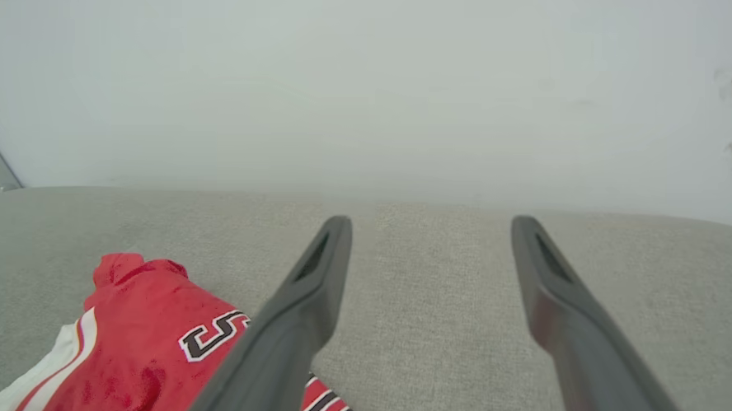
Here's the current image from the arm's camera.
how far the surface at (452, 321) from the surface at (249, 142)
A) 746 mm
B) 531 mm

B

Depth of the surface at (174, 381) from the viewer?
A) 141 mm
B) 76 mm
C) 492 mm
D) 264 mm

D

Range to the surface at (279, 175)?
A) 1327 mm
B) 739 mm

B

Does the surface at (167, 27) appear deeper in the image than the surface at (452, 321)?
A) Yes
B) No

A

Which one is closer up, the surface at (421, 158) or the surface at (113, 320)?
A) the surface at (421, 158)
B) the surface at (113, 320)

B

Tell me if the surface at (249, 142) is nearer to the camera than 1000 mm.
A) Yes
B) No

A

